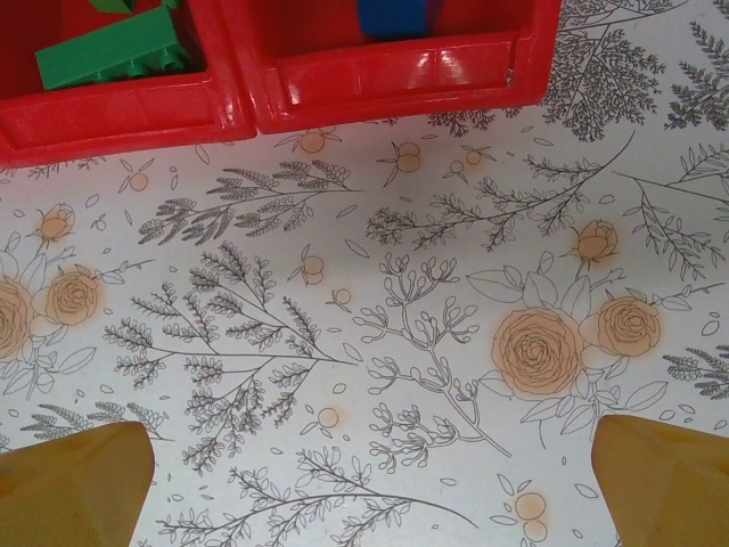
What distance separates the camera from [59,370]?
0.697ft

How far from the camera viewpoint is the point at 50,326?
0.708ft

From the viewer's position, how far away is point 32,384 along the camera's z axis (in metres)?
0.213

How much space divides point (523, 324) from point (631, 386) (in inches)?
2.07

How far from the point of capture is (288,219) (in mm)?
213

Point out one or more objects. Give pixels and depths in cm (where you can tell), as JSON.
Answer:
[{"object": "green block", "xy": [108, 57], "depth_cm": 19.3}, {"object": "blue block", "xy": [393, 14]}]

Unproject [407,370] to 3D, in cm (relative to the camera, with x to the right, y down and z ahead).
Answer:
(1.8, 4.4, 19.9)

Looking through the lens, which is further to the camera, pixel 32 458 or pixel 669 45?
pixel 669 45

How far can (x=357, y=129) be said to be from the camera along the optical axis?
216 mm

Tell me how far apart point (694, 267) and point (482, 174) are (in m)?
0.101

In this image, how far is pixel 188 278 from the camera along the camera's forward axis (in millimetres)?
213

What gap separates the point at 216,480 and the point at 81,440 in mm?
135

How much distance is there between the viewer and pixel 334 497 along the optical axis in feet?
0.639

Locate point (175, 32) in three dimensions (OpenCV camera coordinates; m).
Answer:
(-0.084, -0.105, 0.192)

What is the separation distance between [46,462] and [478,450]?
0.163 meters

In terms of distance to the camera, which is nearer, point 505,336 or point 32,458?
point 32,458

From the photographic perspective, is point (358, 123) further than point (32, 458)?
Yes

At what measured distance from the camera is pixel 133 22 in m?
0.194
